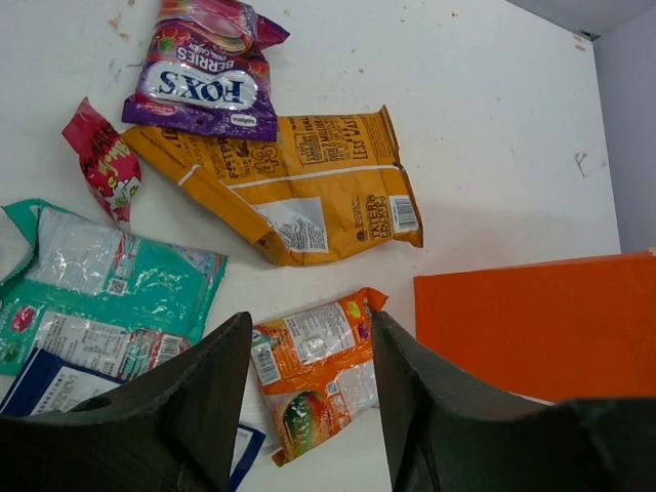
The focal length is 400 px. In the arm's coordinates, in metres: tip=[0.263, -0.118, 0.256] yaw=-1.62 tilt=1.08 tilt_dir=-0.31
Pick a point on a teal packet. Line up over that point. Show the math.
Teal packet: pixel (113, 292)
Where the gripper would land: (206, 316)
Gap right in the picture ≈ -0.074 m
Gap up in the picture ≈ 0.017 m
Picture right, in the arm's axes = (cos(yaw), sin(yaw)) = (cos(-1.62), sin(-1.62)) = (-0.049, -0.999)
Picture up, in the arm's axes = (-sin(yaw), cos(yaw)) = (0.999, -0.049)
Move = gap right × picture right + gap up × picture up = -0.074 × (-0.049, -0.999) + 0.017 × (0.999, -0.049) = (0.021, 0.073) m
Target = tip + move = (0.263, -0.118) + (0.021, 0.073) = (0.284, -0.045) m
Distance to move = √(0.021² + 0.073²) = 0.076 m
Lined up already (within 0.02 m)? 0.076 ≥ 0.02, so no
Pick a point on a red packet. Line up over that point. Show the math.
Red packet: pixel (103, 159)
Where the gripper would land: (206, 316)
Gap right in the picture ≈ -0.091 m
Gap up in the picture ≈ 0.123 m
Picture right, in the arm's axes = (cos(yaw), sin(yaw)) = (cos(-1.62), sin(-1.62)) = (-0.049, -0.999)
Picture up, in the arm's axes = (-sin(yaw), cos(yaw)) = (0.999, -0.049)
Move = gap right × picture right + gap up × picture up = -0.091 × (-0.049, -0.999) + 0.123 × (0.999, -0.049) = (0.127, 0.085) m
Target = tip + move = (0.263, -0.118) + (0.127, 0.085) = (0.390, -0.033) m
Distance to move = √(0.127² + 0.085²) = 0.153 m
Lined up already (within 0.02 m)? 0.153 ≥ 0.02, so no
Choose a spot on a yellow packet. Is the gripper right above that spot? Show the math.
Yellow packet: pixel (308, 185)
Where the gripper would land: (206, 316)
Gap right in the picture ≈ 0.091 m
Gap up in the picture ≈ 0.133 m
Picture right, in the arm's axes = (cos(yaw), sin(yaw)) = (cos(-1.62), sin(-1.62)) = (-0.049, -0.999)
Picture up, in the arm's axes = (-sin(yaw), cos(yaw)) = (0.999, -0.049)
Move = gap right × picture right + gap up × picture up = 0.091 × (-0.049, -0.999) + 0.133 × (0.999, -0.049) = (0.128, -0.097) m
Target = tip + move = (0.263, -0.118) + (0.128, -0.097) = (0.391, -0.215) m
Distance to move = √(0.128² + (-0.097)²) = 0.161 m
Lined up (within 0.02 m)? 0.161 ≥ 0.02, so no
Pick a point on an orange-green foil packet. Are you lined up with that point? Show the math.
Orange-green foil packet: pixel (313, 374)
Where the gripper would land: (206, 316)
Gap right in the picture ≈ 0.097 m
Gap up in the picture ≈ -0.052 m
Picture right, in the arm's axes = (cos(yaw), sin(yaw)) = (cos(-1.62), sin(-1.62)) = (-0.049, -0.999)
Picture up, in the arm's axes = (-sin(yaw), cos(yaw)) = (0.999, -0.049)
Move = gap right × picture right + gap up × picture up = 0.097 × (-0.049, -0.999) + (-0.052) × (0.999, -0.049) = (-0.057, -0.094) m
Target = tip + move = (0.263, -0.118) + (-0.057, -0.094) = (0.206, -0.212) m
Distance to move = √((-0.057)² + (-0.094)²) = 0.110 m
Lined up (within 0.02 m)? 0.110 ≥ 0.02, so no
